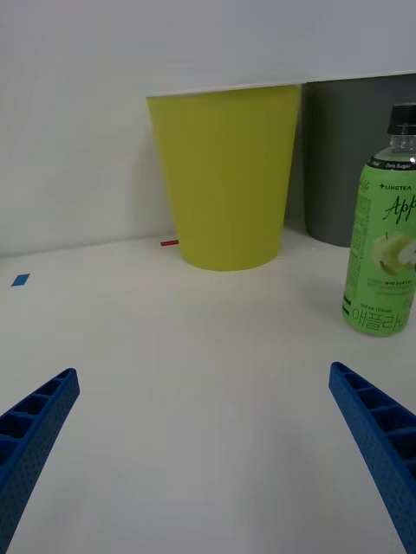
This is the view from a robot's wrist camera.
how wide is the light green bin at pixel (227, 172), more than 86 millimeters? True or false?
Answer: true
